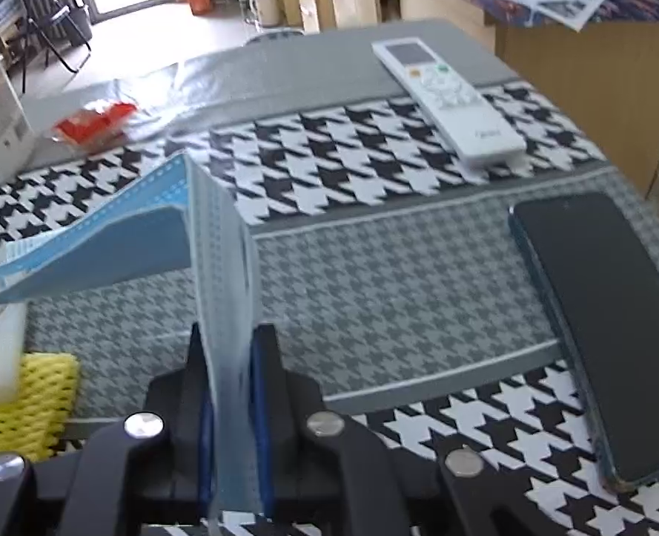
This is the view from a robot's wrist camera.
The depth of the red packet at (94, 122) exceeds that of the white foam tube at (1, 345) by 0.13m.
In camera coordinates, the blue face mask at (209, 249) has a depth of 0.11m.
The range from the camera to the point at (411, 65) is 0.35m.
The straight-line distance between the remote at (446, 100) and the red packet at (94, 122) is 0.28m.
The actual distance between the point at (411, 65) and the blue face mask at (209, 249) is close to 0.31m.
